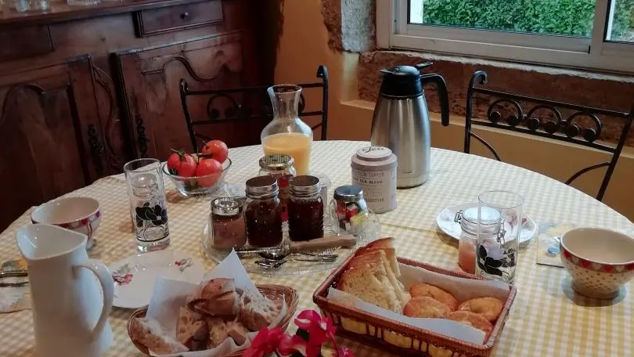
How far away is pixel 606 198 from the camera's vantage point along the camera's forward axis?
1.84 m

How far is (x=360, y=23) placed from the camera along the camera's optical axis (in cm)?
238

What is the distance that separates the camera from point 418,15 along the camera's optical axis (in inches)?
93.0

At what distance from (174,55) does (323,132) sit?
2.51 ft

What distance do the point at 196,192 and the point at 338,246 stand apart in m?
0.42

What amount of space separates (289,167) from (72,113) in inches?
45.7

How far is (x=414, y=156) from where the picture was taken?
4.33 feet

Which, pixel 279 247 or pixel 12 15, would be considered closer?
pixel 279 247

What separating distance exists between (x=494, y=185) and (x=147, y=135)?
1428mm

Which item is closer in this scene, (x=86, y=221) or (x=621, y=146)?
(x=86, y=221)

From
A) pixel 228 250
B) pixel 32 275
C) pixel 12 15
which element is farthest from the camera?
pixel 12 15

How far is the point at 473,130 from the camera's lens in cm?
207

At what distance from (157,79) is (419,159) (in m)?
1.29

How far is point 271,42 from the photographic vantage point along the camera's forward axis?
2605 mm

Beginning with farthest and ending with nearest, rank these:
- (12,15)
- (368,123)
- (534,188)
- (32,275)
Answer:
(368,123) > (12,15) > (534,188) > (32,275)

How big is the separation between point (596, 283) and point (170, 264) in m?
0.72

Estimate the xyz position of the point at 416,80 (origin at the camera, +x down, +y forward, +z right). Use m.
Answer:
(-0.22, 1.31, 0.23)

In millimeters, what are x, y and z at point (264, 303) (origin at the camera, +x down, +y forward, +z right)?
(175, 800, -73)

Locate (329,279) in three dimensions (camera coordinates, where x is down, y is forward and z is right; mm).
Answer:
(150, 846, 18)

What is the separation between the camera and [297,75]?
8.41 ft

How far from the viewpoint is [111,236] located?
1.17 meters

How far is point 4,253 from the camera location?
3.67 feet

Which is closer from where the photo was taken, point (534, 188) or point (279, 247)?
point (279, 247)
